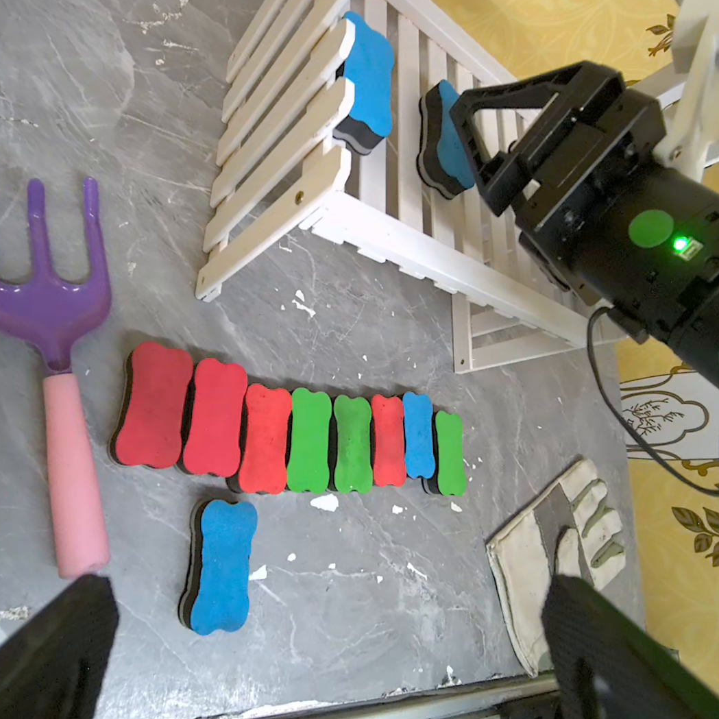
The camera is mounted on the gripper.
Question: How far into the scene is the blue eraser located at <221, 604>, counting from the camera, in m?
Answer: Somewhere near 0.282 metres.

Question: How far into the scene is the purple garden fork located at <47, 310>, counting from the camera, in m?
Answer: Somewhere near 0.269 metres.

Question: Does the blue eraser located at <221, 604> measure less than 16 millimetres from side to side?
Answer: No

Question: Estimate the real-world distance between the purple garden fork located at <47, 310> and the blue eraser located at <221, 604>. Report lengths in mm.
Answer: Roughly 196 millimetres in a straight line.

